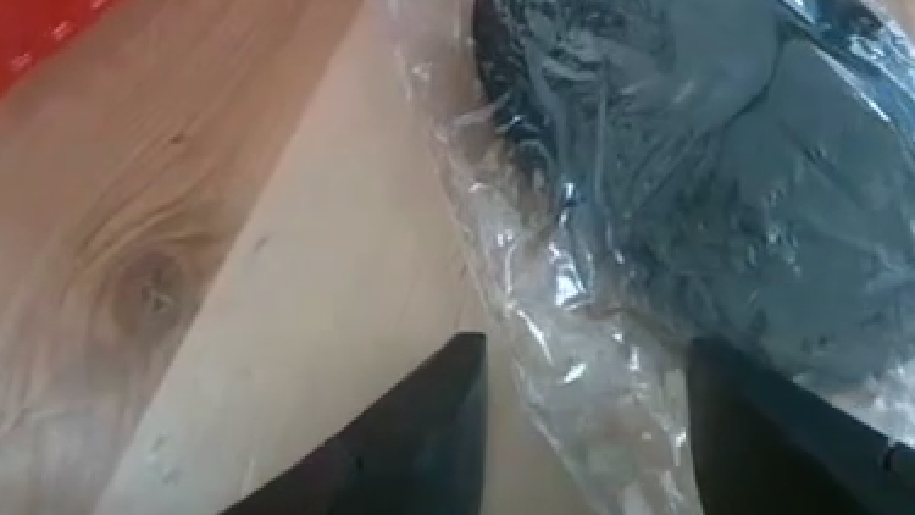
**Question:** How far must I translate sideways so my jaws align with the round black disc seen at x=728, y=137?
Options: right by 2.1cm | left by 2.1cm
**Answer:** right by 2.1cm

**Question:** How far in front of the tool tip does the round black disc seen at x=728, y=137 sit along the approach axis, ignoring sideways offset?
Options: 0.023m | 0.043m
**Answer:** 0.023m

